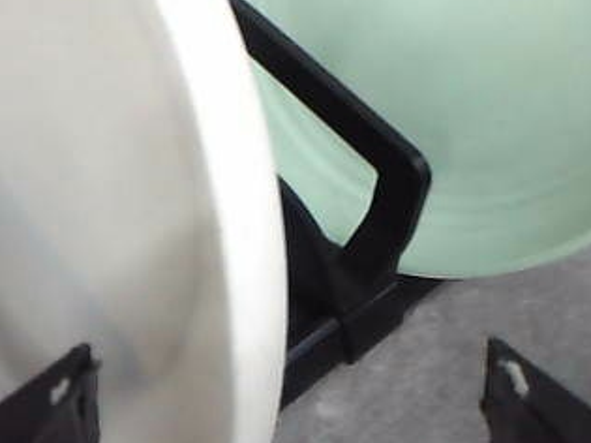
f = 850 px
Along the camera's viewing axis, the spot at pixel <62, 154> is 20.4 centimetres out.
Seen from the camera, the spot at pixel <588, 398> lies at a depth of 28.5 centimetres.
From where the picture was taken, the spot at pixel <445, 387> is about 28.6 centimetres away.
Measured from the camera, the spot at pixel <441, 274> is 26.8 centimetres away.
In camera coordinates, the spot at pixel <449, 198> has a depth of 27.6 centimetres.
